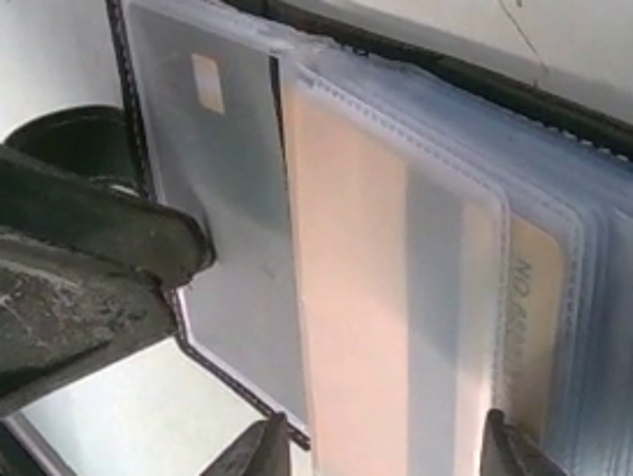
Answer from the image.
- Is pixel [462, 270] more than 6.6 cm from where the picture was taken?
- yes
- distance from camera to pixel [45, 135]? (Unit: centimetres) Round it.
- 25 cm
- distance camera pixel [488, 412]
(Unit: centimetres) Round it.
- 15 cm
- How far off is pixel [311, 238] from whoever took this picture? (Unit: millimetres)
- 179 mm
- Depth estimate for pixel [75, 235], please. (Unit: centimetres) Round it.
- 23 cm
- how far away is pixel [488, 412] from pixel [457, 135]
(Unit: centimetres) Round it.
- 4 cm
